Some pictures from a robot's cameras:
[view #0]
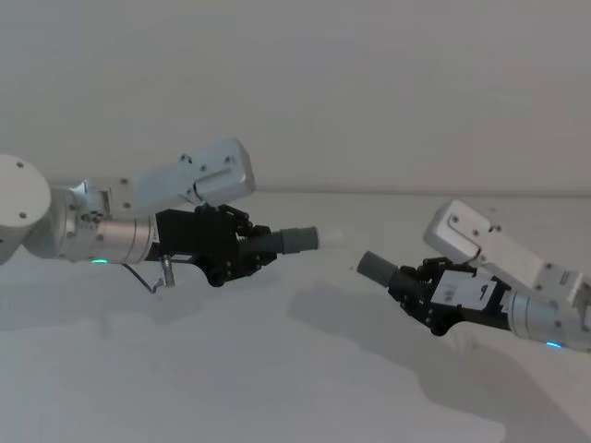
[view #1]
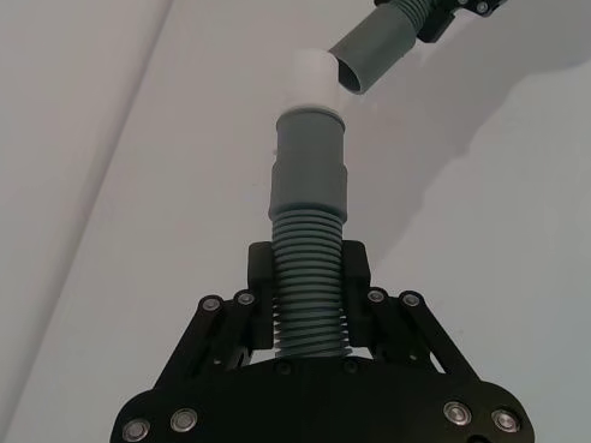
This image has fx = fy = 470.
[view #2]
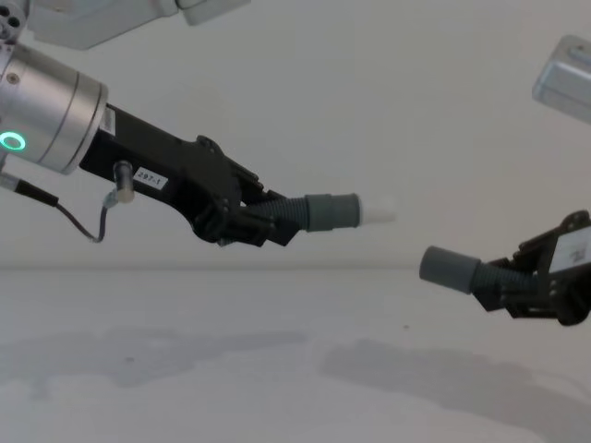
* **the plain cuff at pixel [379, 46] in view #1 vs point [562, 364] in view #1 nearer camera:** the plain cuff at pixel [379, 46] in view #1
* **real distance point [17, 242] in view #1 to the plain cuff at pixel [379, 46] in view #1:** 0.28m
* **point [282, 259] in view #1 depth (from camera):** 0.14m
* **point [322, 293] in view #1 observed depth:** 0.13m
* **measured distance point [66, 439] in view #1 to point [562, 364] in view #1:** 0.25m
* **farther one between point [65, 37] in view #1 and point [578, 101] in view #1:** point [65, 37] in view #1
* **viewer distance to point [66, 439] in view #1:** 0.25m
